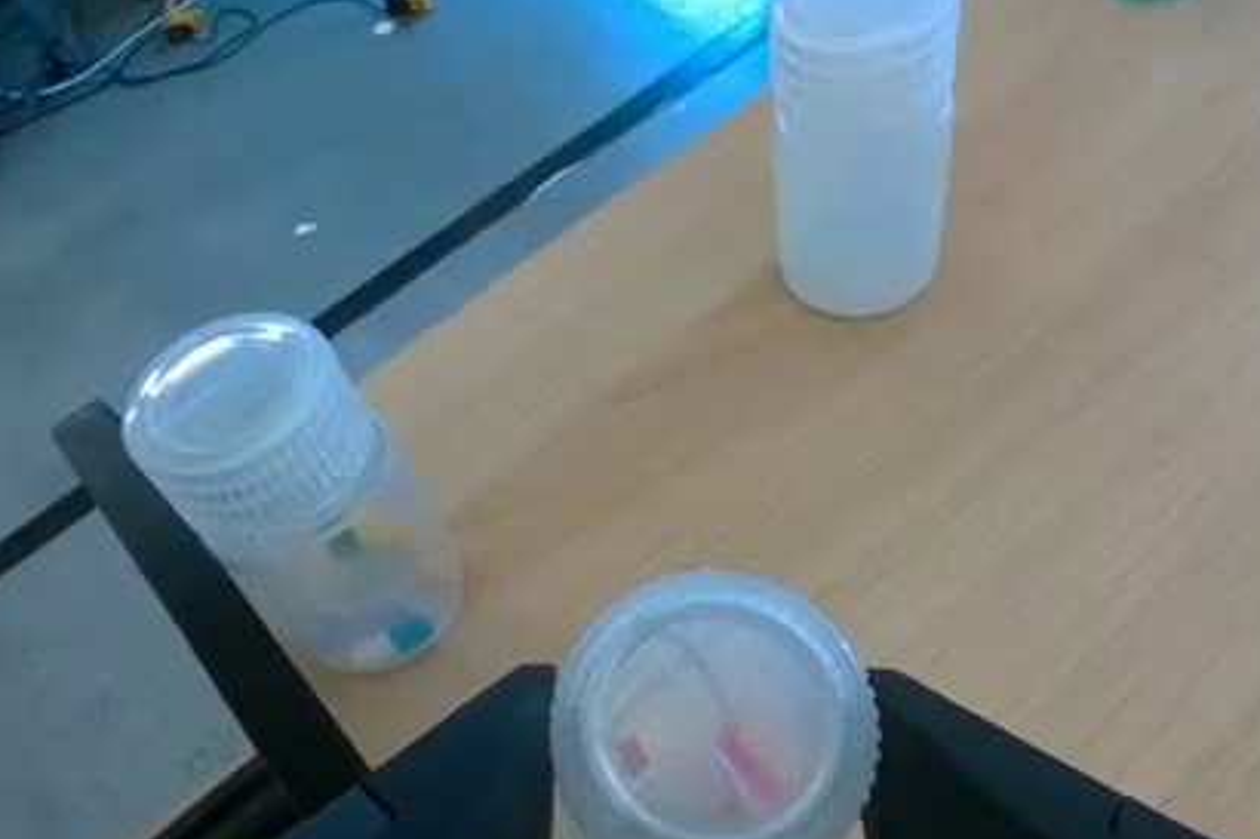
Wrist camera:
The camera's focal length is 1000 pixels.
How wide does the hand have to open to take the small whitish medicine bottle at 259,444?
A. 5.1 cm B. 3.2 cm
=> B
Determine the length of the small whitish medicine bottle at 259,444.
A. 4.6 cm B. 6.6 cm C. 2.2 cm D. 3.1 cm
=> B
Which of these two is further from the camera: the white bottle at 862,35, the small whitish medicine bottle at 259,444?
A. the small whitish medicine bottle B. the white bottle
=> B
